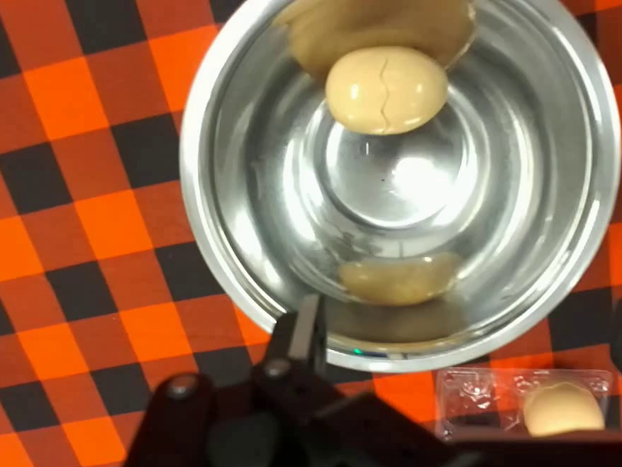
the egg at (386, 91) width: 1.7 in
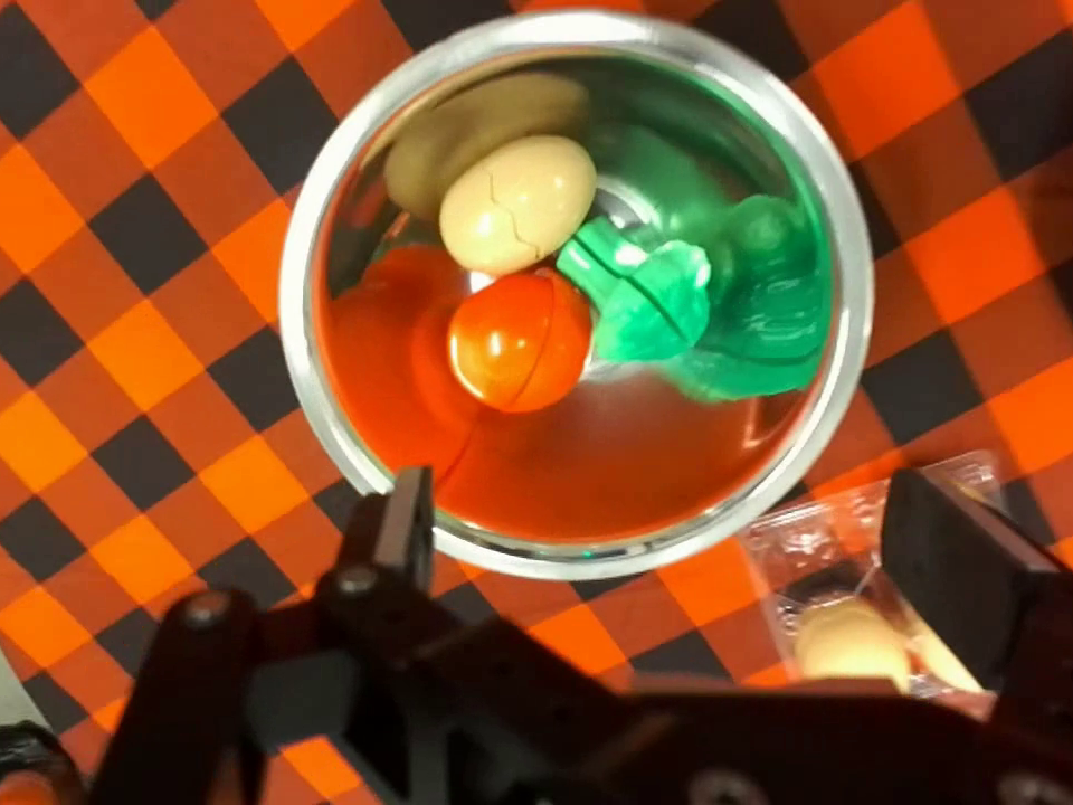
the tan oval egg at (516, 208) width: 1.7 in
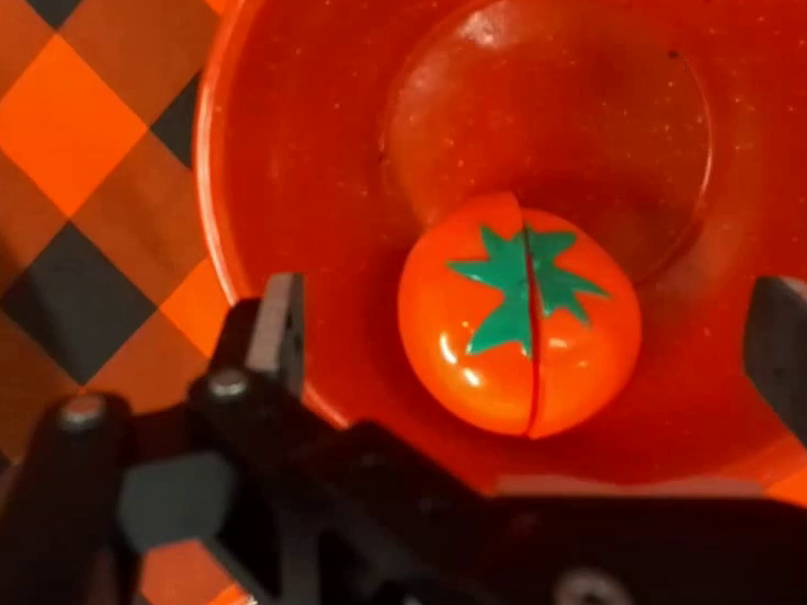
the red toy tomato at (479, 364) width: 2.3 in
